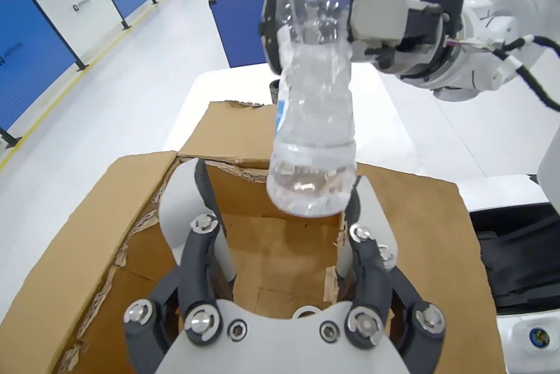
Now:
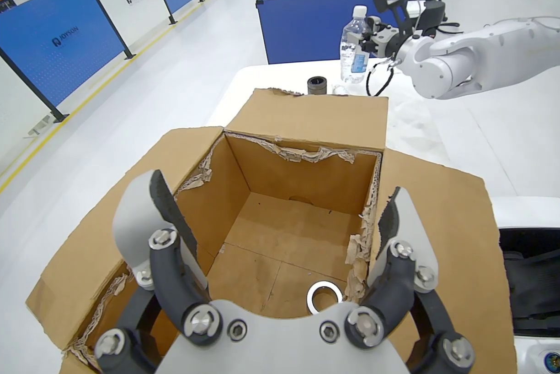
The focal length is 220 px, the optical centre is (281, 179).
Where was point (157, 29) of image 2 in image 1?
[110, 36]
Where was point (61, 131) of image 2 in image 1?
[15, 156]
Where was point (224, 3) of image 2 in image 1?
[179, 4]
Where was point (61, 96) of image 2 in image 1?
[11, 119]
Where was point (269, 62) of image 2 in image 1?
[230, 65]
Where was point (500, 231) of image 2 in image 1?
[473, 214]
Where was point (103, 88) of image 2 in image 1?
[56, 105]
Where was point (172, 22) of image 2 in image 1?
[125, 27]
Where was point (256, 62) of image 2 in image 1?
[215, 65]
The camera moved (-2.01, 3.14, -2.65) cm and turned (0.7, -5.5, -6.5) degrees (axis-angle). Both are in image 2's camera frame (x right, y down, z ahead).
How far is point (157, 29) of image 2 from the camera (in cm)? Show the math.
Same point in image 1: (110, 36)
Lens distortion: too large to triangulate
Estimated depth ≈ 352.6 cm
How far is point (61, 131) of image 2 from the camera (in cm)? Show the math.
Same point in image 1: (15, 156)
Lens distortion: too large to triangulate
Estimated depth ≈ 207.6 cm
